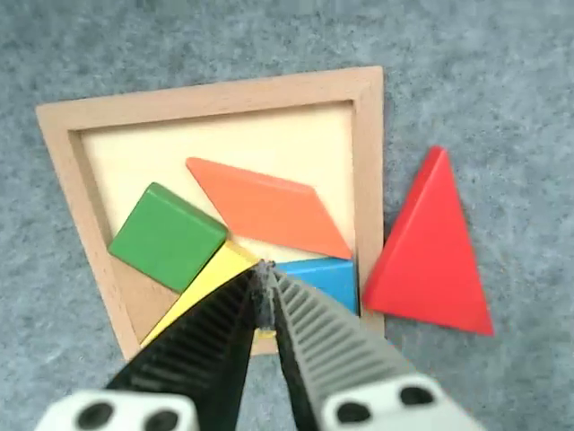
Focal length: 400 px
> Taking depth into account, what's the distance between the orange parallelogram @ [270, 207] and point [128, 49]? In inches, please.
2.9
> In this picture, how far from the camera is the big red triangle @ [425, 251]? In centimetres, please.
15.6
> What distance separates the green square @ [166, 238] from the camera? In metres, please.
0.161
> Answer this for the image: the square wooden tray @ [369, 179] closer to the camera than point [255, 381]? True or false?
True
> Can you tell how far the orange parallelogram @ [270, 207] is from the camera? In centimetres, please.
15.5
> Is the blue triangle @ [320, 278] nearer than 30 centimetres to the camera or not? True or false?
True
